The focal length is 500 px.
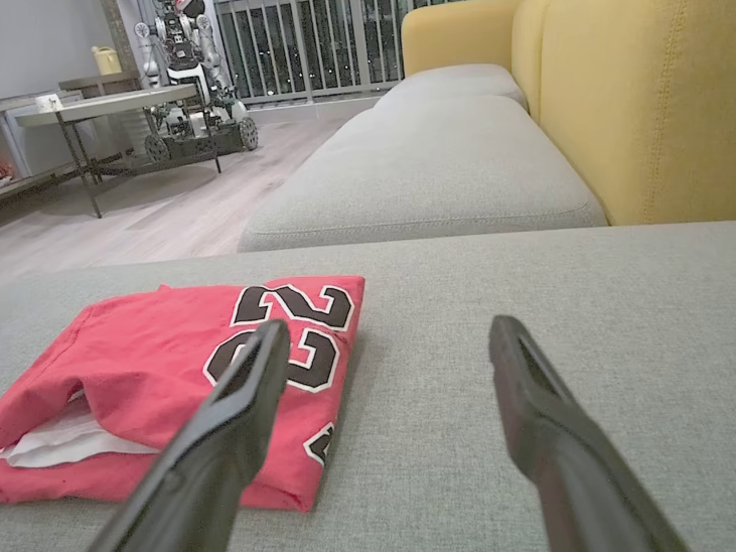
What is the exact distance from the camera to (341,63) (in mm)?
4066

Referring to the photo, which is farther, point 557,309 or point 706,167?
point 706,167

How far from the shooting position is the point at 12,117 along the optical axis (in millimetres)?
2385

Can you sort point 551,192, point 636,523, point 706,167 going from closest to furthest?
point 636,523
point 706,167
point 551,192

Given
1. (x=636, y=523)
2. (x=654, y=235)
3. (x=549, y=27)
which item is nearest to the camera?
(x=636, y=523)

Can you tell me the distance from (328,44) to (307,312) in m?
4.171

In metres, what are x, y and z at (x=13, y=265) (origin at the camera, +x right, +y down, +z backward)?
(-1.304, -0.038, -1.840)

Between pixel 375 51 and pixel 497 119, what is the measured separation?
123.56 inches

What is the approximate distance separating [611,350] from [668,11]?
465mm

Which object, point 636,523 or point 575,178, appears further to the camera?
point 575,178

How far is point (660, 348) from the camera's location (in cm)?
30.1

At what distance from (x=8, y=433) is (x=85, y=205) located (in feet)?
8.332

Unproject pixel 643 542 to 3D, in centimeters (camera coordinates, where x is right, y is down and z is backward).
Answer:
(3.3, 3.2, -5.6)

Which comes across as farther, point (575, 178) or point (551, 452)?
point (575, 178)

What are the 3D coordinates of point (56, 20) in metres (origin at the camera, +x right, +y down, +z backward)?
(-1.914, -1.572, -3.090)

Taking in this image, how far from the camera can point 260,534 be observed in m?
0.235

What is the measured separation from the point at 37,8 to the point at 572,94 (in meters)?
3.292

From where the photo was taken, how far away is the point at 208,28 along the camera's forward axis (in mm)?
3075

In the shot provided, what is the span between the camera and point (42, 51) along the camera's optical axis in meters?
2.973

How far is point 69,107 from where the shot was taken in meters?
2.127

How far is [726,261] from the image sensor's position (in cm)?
39.6

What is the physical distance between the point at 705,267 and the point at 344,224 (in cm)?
46.0

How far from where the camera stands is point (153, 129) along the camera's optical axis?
318.8 centimetres
